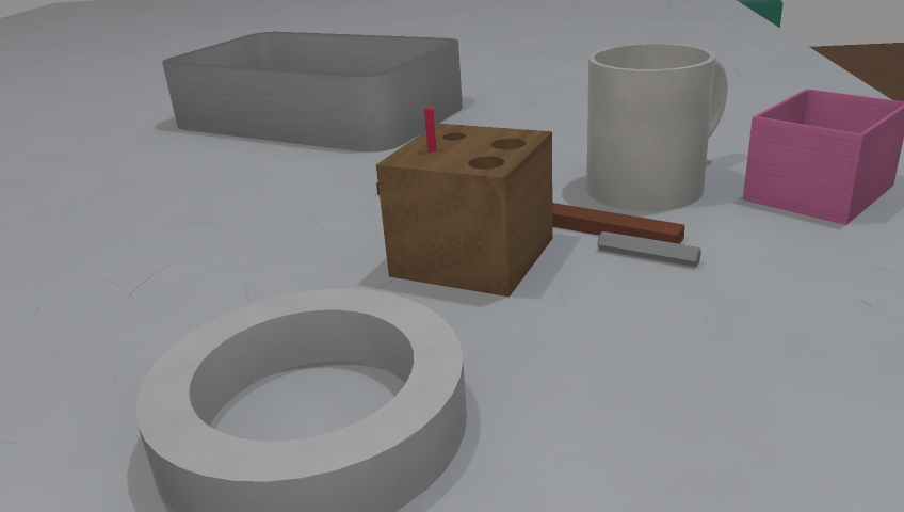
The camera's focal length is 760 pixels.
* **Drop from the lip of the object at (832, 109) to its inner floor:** 1.8 in
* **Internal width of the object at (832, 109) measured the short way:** 2.0 in
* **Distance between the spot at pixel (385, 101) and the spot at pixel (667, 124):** 8.2 in
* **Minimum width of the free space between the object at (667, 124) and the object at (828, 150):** 0.8 in
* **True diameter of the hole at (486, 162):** 0.6 in
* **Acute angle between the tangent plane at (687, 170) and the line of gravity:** 0°
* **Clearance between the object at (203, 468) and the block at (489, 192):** 2.0 in
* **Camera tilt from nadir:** 63°
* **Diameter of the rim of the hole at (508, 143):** 0.6 in
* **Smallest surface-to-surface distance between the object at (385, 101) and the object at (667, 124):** 5.9 in
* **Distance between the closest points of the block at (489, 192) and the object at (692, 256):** 1.0 in
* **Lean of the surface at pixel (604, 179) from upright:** 0°
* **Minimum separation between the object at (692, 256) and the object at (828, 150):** 3.1 in
